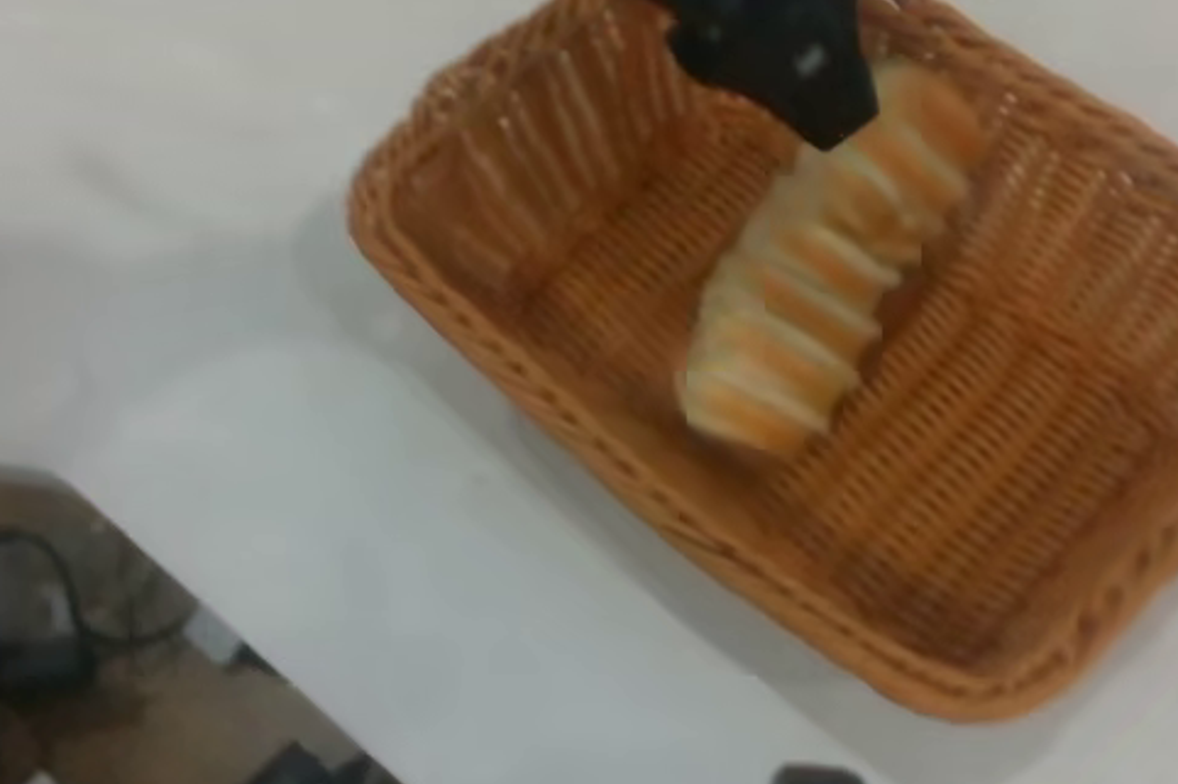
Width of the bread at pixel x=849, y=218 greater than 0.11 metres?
No

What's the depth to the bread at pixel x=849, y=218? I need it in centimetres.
About 50 centimetres

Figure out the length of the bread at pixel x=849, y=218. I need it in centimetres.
About 15 centimetres

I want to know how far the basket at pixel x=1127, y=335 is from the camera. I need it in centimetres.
About 52 centimetres

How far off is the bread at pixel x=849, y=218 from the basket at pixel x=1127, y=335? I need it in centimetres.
About 11 centimetres

